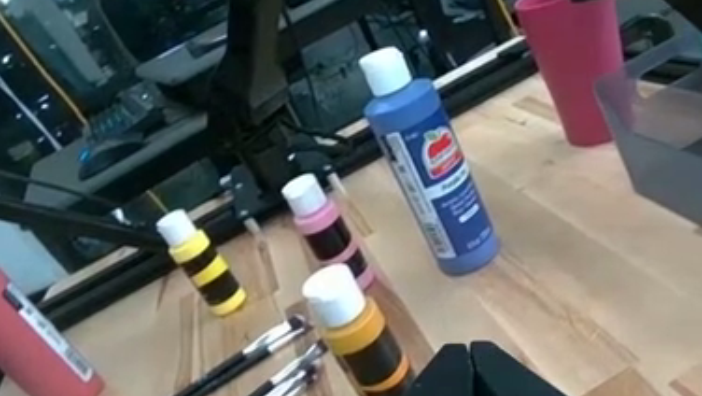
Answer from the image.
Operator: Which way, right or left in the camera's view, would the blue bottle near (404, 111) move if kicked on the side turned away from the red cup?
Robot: right
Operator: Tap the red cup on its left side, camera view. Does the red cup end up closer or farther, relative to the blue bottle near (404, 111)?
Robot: farther
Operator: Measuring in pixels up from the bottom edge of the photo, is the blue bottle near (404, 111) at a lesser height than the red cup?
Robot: yes
